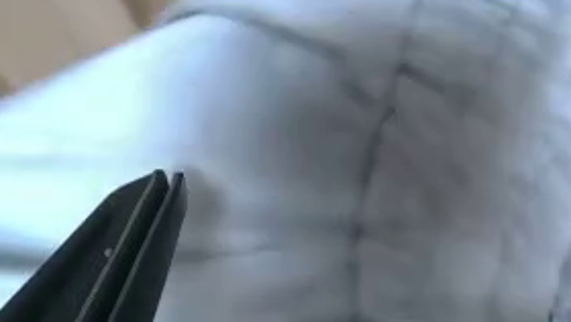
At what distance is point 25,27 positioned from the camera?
2.473ft

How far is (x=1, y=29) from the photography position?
0.753 meters

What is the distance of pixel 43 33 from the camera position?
0.757m

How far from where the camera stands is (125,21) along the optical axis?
68.0 centimetres
